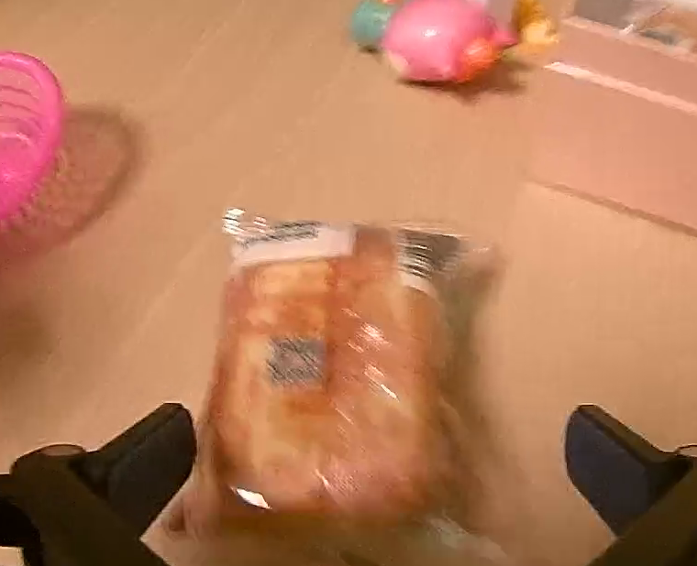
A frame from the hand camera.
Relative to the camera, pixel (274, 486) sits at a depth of 14.3 cm.
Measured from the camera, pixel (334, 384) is 15.3 cm away.
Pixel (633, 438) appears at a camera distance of 10.6 cm.
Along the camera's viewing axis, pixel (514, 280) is 21.1 cm out.
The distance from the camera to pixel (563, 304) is 20.5 cm.
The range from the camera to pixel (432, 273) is 17.2 cm.
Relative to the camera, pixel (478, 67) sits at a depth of 26.0 cm.
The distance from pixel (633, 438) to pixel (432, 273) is 7.7 cm.
